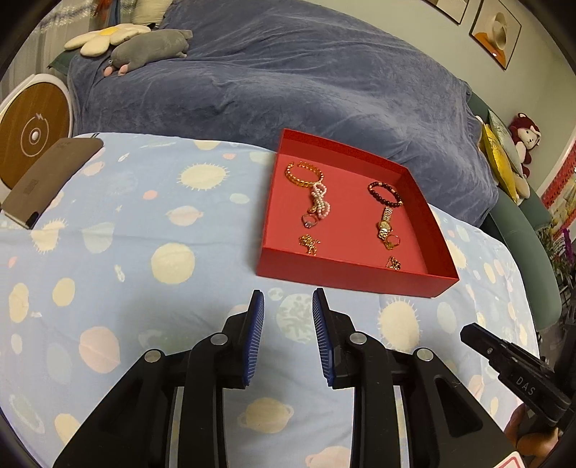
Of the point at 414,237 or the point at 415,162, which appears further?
the point at 415,162

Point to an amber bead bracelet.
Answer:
[304,174]

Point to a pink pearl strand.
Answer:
(320, 203)

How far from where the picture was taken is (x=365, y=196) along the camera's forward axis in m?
0.346

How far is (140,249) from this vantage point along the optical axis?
192mm

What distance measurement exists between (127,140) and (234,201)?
259mm

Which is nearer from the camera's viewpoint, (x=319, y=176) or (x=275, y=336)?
(x=275, y=336)

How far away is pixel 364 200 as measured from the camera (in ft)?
1.108

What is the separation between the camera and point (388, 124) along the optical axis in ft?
2.340

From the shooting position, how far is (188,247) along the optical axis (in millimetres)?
211

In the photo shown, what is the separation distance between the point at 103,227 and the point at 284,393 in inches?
10.01

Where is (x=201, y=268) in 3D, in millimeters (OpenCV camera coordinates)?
(-85, 25, 203)

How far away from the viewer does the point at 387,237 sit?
0.296 m

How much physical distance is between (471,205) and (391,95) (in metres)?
0.690

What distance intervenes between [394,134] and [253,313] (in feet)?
2.819

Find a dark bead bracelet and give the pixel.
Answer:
[385,194]

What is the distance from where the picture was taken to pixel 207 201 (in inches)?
10.03

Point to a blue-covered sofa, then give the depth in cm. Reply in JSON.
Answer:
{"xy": [288, 72], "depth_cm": 79.4}

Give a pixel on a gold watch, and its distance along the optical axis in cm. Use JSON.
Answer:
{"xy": [385, 223], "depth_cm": 30.7}

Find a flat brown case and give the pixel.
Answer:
[50, 180]

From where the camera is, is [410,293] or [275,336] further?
[410,293]

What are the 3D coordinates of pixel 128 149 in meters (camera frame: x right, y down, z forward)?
(-0.267, -0.154, 0.275)

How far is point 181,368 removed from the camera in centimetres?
6.6
